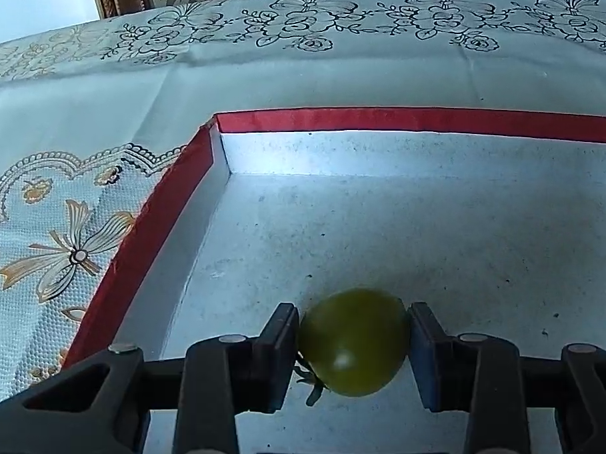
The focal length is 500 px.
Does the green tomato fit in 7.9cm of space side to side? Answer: yes
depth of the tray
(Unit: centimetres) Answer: 20.2cm
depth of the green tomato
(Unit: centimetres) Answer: 13.3cm
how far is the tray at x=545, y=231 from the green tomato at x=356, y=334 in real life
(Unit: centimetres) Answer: 10.9cm
